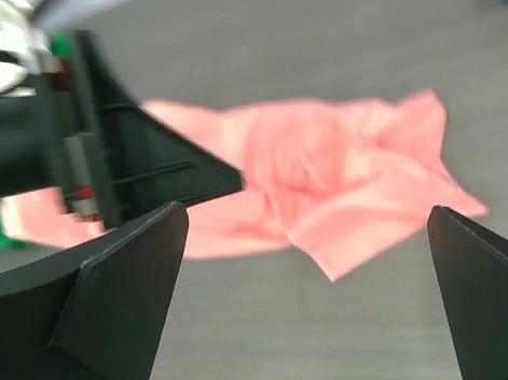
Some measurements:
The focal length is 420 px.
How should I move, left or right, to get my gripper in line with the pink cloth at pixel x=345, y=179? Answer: right
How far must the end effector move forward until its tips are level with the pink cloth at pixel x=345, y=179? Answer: about 0.194 m
